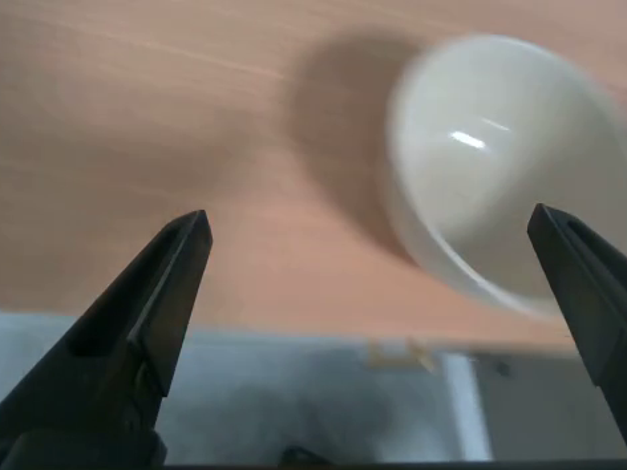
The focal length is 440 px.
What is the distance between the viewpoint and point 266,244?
23.5cm

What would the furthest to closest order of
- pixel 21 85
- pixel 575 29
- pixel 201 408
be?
pixel 201 408 > pixel 575 29 > pixel 21 85

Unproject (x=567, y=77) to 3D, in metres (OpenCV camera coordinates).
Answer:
(0.137, -0.085, 0.224)

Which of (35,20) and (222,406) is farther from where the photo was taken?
(222,406)

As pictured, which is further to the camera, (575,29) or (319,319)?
(575,29)

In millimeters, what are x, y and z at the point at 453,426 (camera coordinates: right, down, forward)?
(342, 469, 1024)

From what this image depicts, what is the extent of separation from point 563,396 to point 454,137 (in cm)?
62.7

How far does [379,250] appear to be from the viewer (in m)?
0.249

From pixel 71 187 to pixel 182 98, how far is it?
0.074 metres

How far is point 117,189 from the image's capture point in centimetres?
22.4

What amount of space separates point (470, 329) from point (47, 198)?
0.770ft

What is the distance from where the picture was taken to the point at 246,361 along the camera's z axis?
943 millimetres

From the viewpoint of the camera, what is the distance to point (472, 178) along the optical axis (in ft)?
0.855

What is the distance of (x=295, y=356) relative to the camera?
3.182 feet

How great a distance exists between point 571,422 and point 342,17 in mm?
706

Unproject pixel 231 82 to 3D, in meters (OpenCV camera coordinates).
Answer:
(-0.047, -0.087, 0.252)

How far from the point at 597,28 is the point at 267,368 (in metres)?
0.836

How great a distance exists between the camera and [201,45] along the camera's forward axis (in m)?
0.253

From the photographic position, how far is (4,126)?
21.6cm

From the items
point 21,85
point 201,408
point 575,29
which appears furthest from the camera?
point 201,408

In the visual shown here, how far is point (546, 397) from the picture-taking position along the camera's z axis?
0.722 metres

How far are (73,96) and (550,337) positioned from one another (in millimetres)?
303

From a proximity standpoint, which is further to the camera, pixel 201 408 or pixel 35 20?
pixel 201 408
